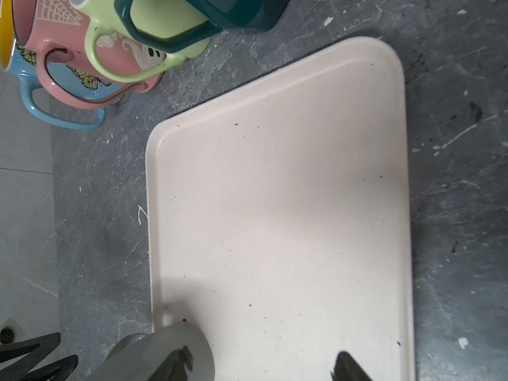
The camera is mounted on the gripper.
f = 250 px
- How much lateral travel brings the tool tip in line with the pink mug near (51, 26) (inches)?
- Best guess: 6.7 inches left.
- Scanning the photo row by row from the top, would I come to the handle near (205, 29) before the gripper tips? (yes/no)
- Yes.
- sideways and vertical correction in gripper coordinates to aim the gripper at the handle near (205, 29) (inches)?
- You'd move 1.6 inches left and 5.0 inches up.
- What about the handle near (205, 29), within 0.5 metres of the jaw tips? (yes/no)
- Yes
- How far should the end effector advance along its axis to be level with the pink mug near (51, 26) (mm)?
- I'd say 194 millimetres.
